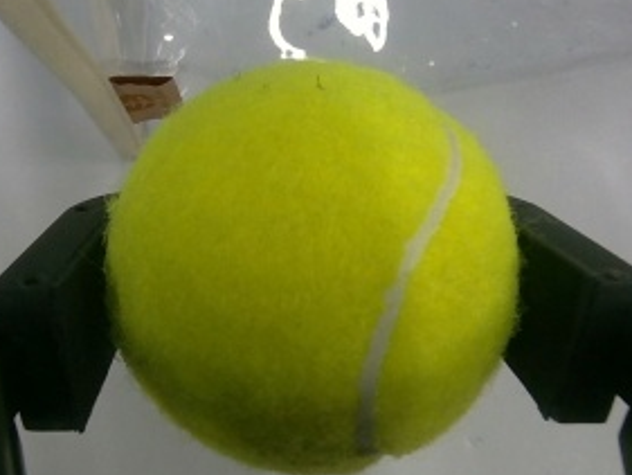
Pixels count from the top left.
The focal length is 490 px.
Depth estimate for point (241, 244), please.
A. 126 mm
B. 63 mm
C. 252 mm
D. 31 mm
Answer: B
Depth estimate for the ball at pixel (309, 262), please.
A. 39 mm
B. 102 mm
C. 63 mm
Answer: C
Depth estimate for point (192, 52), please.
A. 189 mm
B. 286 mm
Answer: A
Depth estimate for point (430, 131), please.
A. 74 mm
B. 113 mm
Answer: A
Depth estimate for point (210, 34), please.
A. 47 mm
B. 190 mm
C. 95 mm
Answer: B
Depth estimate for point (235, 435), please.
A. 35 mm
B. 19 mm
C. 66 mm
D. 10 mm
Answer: C
